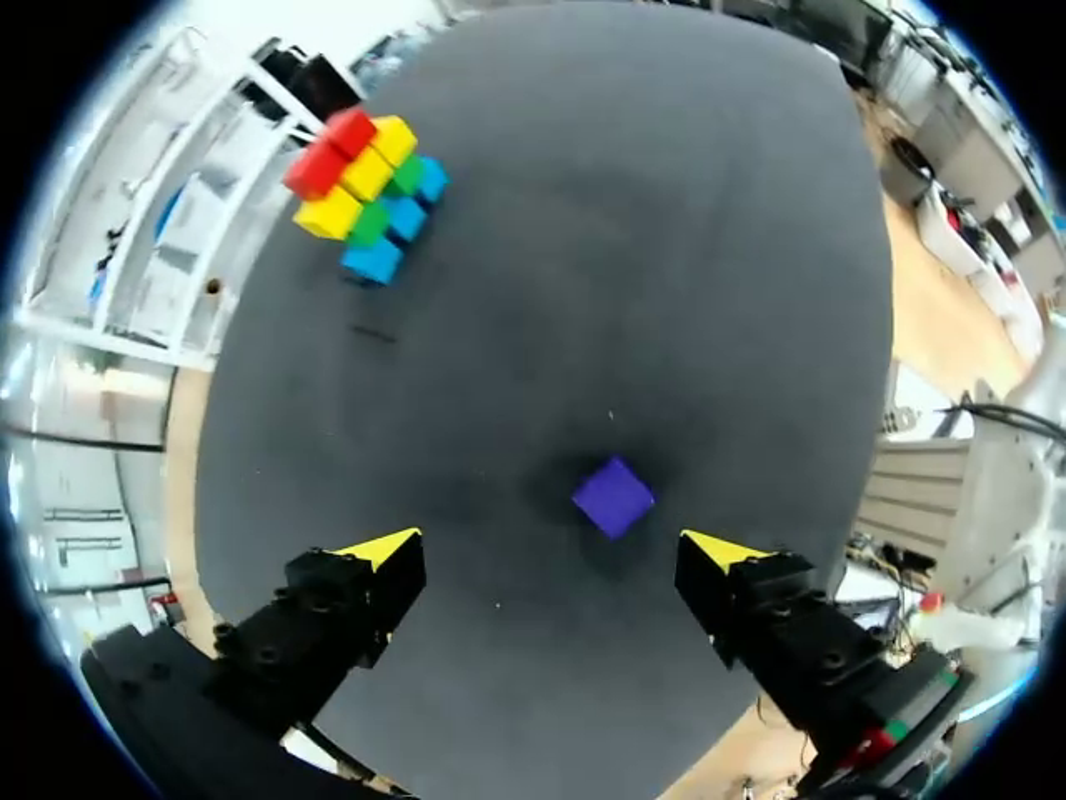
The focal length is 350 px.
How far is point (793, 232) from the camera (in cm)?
18.4
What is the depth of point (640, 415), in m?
0.19
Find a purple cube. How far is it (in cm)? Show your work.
Pixel: (612, 497)
Opposite edges: (591, 521), (637, 475)
Size in pixels = sqrt((637 - 591)^2 + (521 - 475)^2) = 65 px
Real size: about 3.1 cm
Distance from the camera = focal length * real size / size in pixels = 350 * 3.1 / 65 = 16.7 cm
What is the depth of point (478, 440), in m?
0.21
